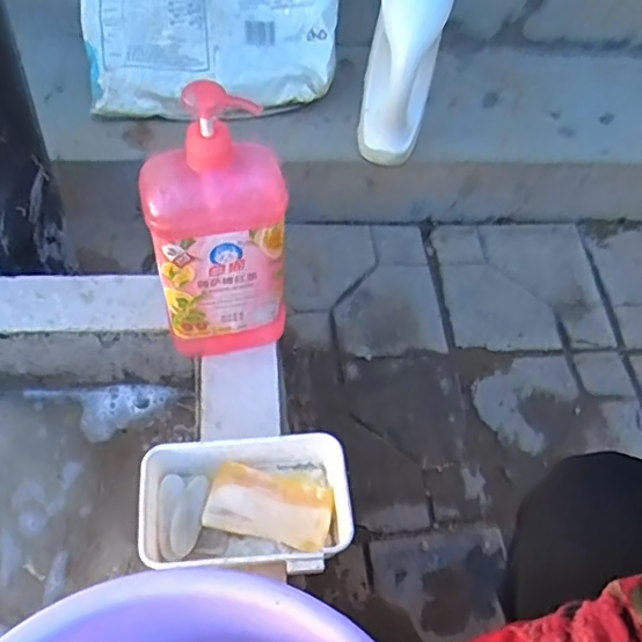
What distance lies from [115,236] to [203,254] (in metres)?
0.461

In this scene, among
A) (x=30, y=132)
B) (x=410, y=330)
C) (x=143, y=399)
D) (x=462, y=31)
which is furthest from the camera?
(x=462, y=31)

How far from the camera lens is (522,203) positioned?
3.327 ft

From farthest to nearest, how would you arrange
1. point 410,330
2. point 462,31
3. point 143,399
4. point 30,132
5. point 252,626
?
point 462,31
point 410,330
point 143,399
point 30,132
point 252,626

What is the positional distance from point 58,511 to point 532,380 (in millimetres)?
604

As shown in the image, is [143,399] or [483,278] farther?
[483,278]

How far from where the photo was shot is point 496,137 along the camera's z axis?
3.179 ft

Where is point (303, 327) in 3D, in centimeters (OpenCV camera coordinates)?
(-2.4, 1.0, 88.1)

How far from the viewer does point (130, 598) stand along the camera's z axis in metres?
0.422

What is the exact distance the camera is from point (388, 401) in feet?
2.693

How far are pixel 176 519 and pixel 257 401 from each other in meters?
0.144

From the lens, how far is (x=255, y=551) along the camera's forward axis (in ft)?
1.831

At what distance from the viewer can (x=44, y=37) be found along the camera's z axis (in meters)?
0.936

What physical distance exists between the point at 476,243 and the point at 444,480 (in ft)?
1.352

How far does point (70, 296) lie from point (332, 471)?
35.6 centimetres

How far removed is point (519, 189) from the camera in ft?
3.258

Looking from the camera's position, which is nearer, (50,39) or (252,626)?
(252,626)

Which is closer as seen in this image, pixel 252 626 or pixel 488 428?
pixel 252 626

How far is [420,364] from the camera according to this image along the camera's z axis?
0.863 metres

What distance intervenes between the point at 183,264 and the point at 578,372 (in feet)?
1.929

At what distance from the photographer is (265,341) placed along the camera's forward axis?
0.678 meters

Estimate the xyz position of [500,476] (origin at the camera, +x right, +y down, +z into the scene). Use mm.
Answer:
(216, 189, 777)

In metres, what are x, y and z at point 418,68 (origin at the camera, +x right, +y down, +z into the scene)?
(0.121, -0.309, 0.832)
